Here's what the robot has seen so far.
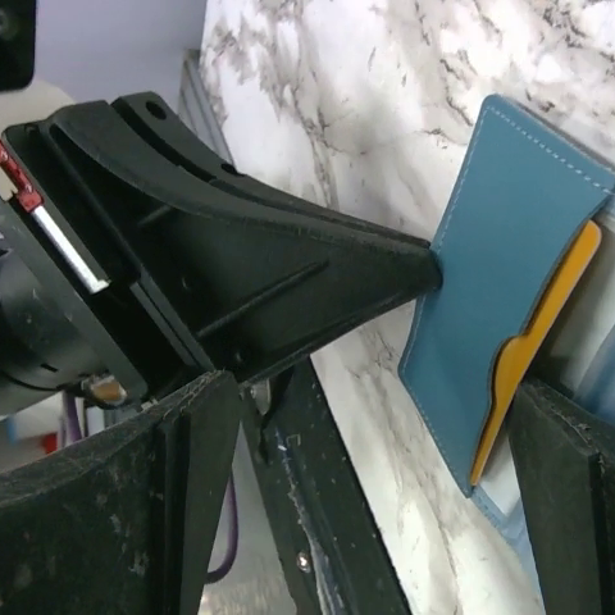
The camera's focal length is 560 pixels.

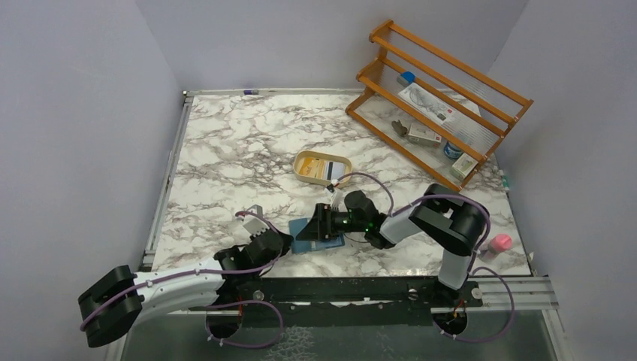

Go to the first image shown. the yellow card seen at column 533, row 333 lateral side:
right
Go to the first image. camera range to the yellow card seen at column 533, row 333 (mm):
134
